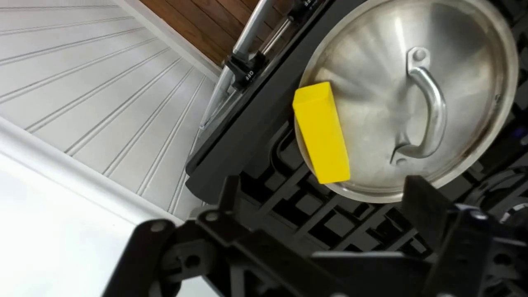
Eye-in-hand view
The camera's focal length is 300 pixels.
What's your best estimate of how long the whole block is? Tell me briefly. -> Probably 0.083 m.
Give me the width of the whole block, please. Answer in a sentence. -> I'd say 0.030 m.
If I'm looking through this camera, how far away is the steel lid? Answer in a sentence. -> It's 0.256 m away.
